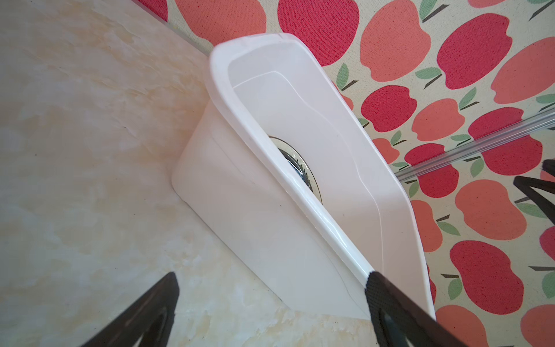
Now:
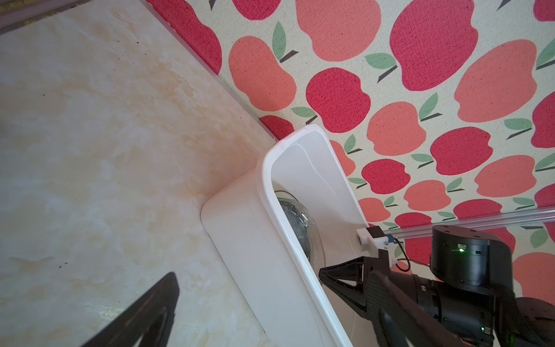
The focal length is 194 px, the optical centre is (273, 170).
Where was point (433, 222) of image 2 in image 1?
[446, 150]
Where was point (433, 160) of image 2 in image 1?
[441, 74]
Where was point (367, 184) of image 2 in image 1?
[369, 123]
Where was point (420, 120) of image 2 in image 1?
[421, 21]
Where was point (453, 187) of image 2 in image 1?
[467, 102]
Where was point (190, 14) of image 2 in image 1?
out of view
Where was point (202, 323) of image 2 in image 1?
[198, 306]
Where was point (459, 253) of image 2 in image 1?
moved
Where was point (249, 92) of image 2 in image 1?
[211, 36]
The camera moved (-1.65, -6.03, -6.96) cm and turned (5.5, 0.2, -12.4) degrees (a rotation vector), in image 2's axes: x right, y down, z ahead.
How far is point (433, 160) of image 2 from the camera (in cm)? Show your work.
Same point in image 1: (441, 74)
Lens distortion: small, but non-square pixels can throw off triangulation
Depth: about 59.6 cm
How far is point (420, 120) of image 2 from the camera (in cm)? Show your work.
Same point in image 1: (421, 21)
Lens distortion: small, but non-square pixels can throw off triangulation
Depth: about 50.9 cm
